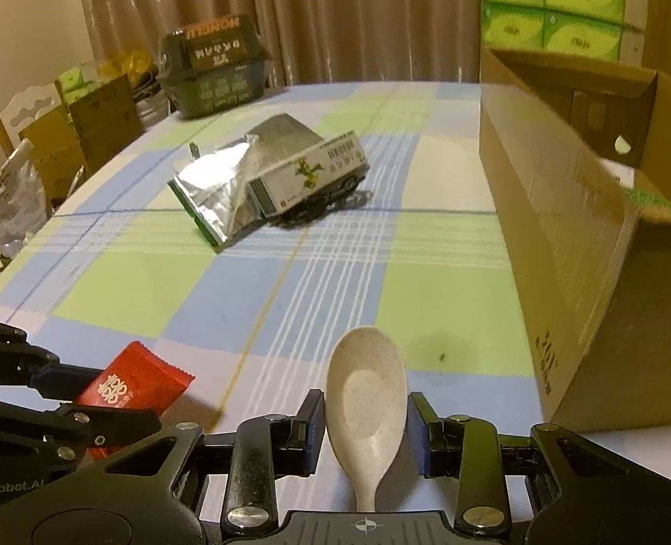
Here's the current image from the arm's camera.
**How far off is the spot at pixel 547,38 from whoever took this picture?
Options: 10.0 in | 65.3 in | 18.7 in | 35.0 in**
18.7 in

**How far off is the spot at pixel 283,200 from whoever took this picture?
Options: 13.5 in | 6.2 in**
13.5 in

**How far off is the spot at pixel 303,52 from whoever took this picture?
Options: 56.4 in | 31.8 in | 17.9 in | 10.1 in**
56.4 in

